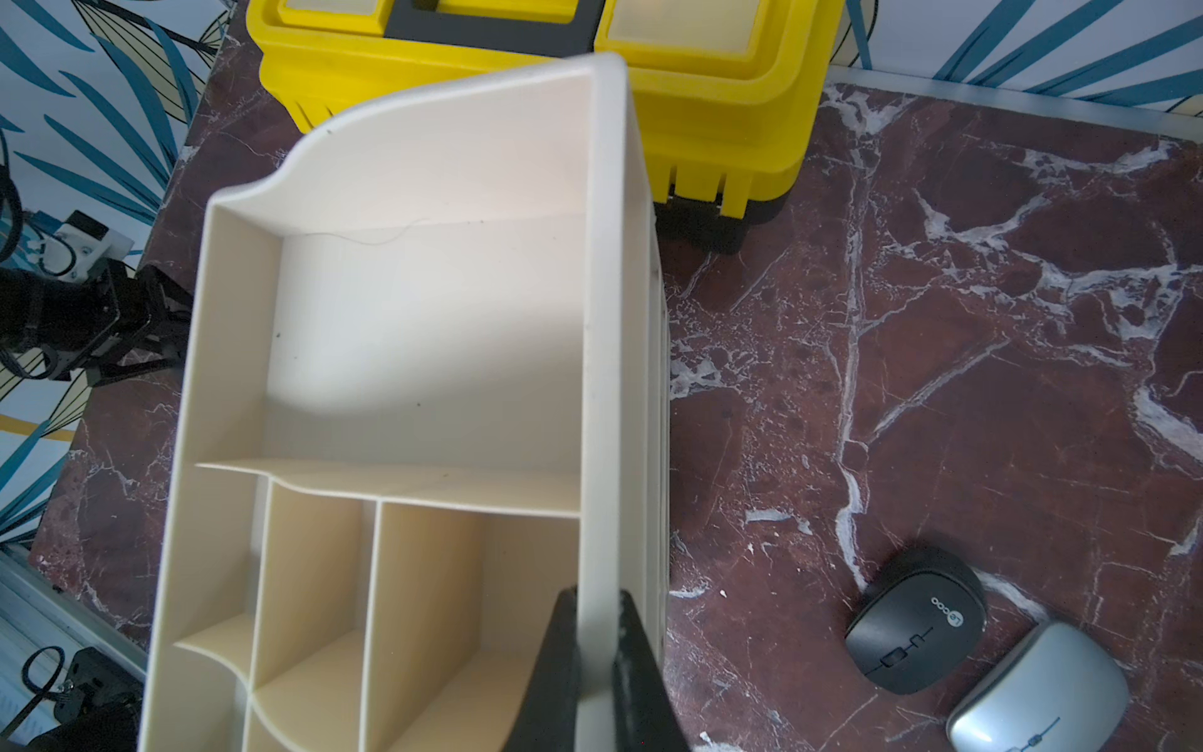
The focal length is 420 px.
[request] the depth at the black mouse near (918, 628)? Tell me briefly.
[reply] 28.5 centimeters.
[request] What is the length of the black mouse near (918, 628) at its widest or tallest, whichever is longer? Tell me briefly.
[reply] I make the black mouse near (918, 628) about 10.1 centimeters.
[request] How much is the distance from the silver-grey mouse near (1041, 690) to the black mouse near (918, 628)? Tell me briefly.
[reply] Roughly 7.8 centimeters in a straight line.
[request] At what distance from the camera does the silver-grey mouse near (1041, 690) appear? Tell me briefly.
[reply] About 27.4 centimeters from the camera.
